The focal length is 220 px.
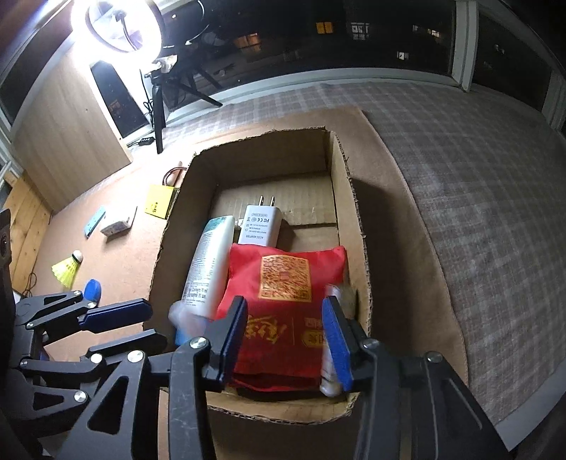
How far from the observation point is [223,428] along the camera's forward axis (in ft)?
0.49

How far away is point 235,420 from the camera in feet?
0.51

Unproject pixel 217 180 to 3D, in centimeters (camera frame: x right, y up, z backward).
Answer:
(-9.0, 8.9, -27.8)

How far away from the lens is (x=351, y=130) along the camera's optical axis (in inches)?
11.67

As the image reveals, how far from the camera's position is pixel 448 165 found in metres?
0.24

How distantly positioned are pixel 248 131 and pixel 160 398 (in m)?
0.42

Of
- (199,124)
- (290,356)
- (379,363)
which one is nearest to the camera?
(379,363)

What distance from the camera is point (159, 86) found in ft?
1.04

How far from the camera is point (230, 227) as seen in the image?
0.732 ft

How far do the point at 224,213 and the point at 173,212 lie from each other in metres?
0.07

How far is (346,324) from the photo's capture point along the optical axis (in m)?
0.09

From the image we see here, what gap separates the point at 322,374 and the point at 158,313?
14.6cm

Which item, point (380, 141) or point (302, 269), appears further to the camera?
point (380, 141)

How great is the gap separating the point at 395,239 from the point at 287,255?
0.12 m

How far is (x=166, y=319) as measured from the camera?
172mm

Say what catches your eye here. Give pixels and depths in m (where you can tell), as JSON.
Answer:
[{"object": "open cardboard box", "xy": [261, 145], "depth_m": 0.233}, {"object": "yellow shuttlecock", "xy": [67, 272]}, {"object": "red pouch", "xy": [283, 283], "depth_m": 0.152}, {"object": "tripod", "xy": [157, 109], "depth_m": 0.347}, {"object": "patterned lighter", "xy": [327, 368], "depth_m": 0.135}]

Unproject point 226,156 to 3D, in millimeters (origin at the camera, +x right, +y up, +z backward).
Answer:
(-71, 110, -247)

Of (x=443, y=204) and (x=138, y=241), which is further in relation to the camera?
(x=138, y=241)
